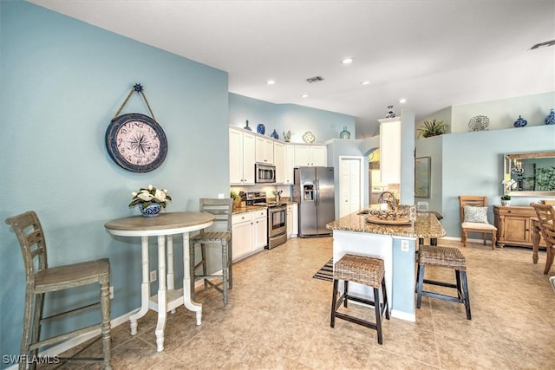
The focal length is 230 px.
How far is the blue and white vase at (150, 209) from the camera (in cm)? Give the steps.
Opposite edges: (139, 210), (162, 207)
True size ≈ 22.7 cm
Size in the image = sqrt((162 - 139)^2 + (210 - 207)^2) = 23 px
Distance from the camera = focal length * true size / size in the image = 230 * 22.7 / 23 = 227.0 cm
